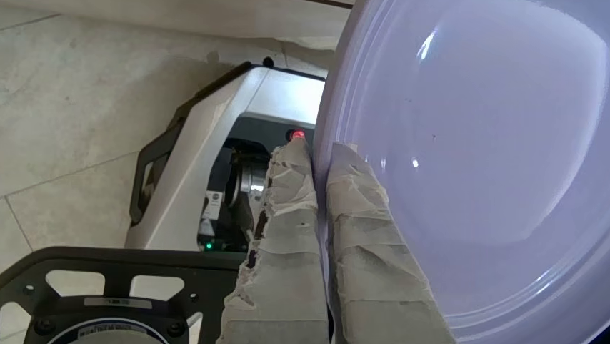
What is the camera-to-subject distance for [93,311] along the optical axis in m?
0.260

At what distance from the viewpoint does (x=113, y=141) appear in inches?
40.29

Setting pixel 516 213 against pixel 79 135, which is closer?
pixel 516 213

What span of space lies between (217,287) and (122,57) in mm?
830

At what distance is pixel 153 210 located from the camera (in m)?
0.883

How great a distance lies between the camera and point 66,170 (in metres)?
1.002

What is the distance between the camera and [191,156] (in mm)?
852

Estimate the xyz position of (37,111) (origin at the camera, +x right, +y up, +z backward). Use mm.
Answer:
(-570, 128, -954)

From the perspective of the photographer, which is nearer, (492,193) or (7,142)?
(492,193)

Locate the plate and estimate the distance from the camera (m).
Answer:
(521, 136), 0.200 m

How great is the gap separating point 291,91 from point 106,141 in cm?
44.1

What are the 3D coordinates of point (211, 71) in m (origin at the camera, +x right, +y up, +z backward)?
(-0.216, 0.230, -1.065)

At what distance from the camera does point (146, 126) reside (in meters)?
1.043

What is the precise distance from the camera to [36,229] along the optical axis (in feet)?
3.309

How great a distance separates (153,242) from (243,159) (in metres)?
0.239

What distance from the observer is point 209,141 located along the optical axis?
85.4 cm

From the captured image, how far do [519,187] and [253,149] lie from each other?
2.492 ft

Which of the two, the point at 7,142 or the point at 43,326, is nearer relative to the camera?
the point at 43,326
